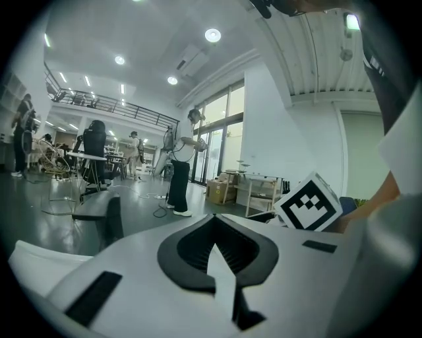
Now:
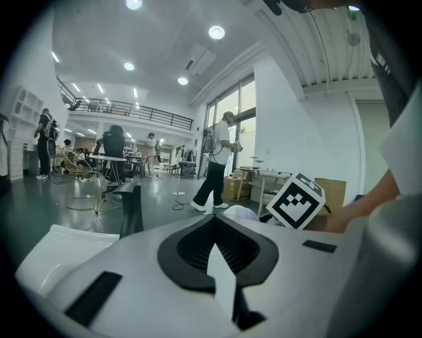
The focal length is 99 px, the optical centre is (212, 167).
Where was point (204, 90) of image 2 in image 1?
[193, 91]
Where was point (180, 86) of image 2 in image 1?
[169, 86]
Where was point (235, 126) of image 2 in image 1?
[221, 130]
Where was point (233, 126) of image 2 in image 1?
[220, 130]
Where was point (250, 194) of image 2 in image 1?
[236, 197]
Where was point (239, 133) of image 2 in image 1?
[225, 136]
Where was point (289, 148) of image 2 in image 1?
[274, 153]
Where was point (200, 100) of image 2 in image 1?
[187, 101]
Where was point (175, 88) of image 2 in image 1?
[164, 87]
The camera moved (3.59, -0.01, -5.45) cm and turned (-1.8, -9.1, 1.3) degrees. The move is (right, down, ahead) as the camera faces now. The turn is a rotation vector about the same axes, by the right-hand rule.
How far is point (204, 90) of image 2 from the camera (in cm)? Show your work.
In image 1: (193, 91)
Lens distortion: too large to triangulate
Depth by eye ≈ 431.5 cm
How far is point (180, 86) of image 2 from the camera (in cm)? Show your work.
In image 1: (169, 86)
Lens distortion: too large to triangulate
Depth by eye ≈ 457.2 cm
